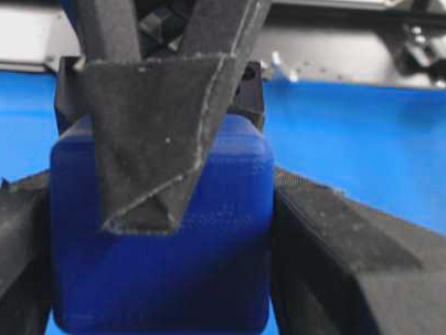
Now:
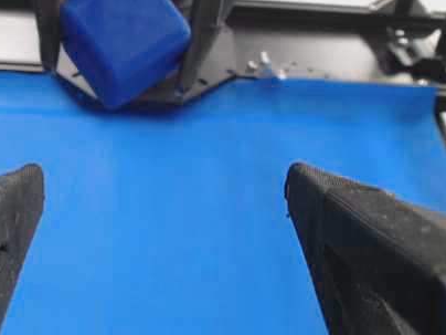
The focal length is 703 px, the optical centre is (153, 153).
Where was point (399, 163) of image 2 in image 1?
[416, 171]
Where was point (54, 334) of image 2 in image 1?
out of view
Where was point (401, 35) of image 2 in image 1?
[418, 33]
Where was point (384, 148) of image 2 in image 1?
[401, 155]
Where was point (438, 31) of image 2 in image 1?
out of view
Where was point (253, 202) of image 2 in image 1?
hidden
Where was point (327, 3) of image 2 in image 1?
out of view
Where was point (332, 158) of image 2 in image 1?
[346, 166]
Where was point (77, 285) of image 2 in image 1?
hidden
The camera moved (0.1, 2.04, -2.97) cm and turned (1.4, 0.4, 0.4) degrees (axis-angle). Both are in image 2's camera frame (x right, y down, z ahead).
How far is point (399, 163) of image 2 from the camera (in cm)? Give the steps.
In image 1: (416, 171)
Lens distortion: small
With the camera's turn undone = (416, 171) rotated by (-1.4, -0.4, -0.4) degrees = (411, 186)
Disparity in y = 186 − 163 = 23 px
Pixels from centre = 186 − 153 = 33 px
Depth = (focal length × move down − pixels from centre × move ahead) ÷ disparity = (703 × 2.04 − 33 × (-2.97)) ÷ 23 = (1434.12 − (-98.01)) ÷ 23 = 1532.13 ÷ 23 = 66.6 cm
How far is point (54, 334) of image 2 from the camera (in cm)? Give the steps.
In image 1: out of view, so can't triangulate
Estimated depth ≈ 49.8 cm
